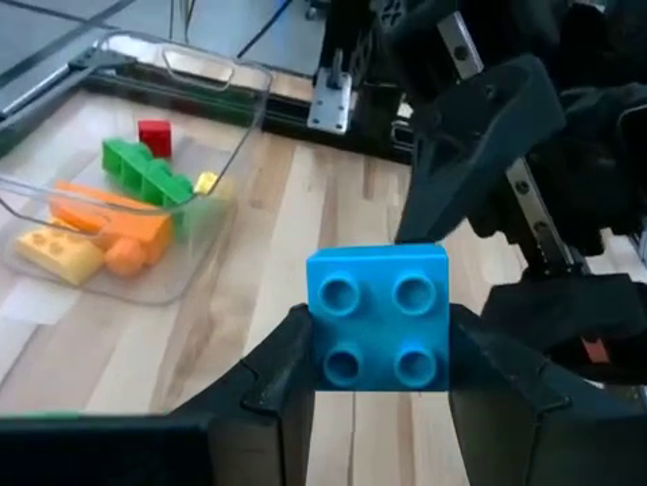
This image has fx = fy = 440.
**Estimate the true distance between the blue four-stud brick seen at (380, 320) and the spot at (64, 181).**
42.3cm.

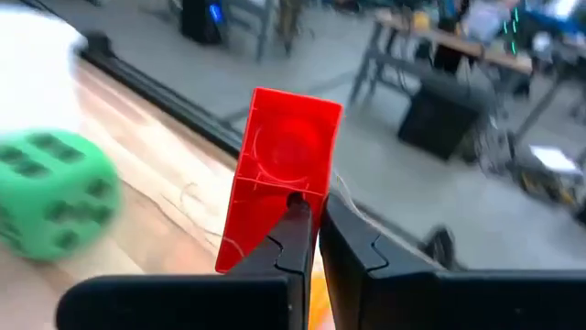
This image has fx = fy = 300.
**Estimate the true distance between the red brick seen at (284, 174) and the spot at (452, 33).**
274.8cm.

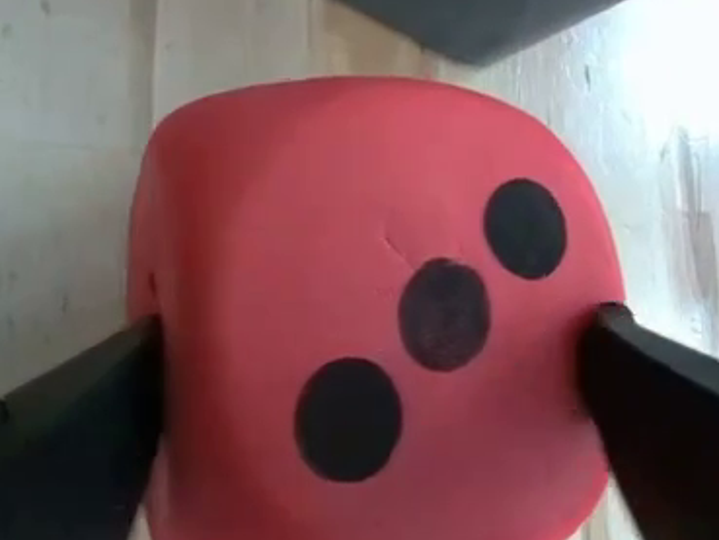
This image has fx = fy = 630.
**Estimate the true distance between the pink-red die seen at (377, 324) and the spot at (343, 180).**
2.0cm.

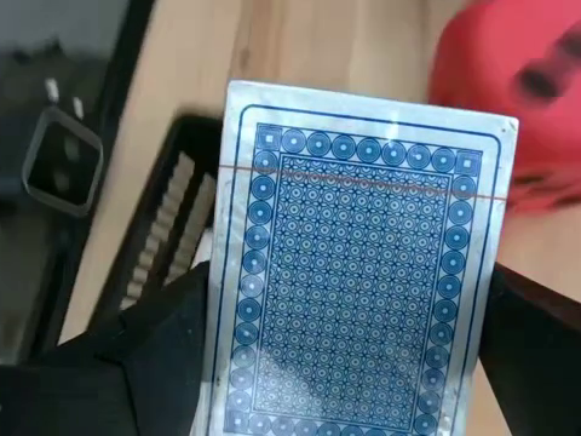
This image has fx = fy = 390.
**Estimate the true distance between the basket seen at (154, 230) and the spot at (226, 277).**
10.0cm.

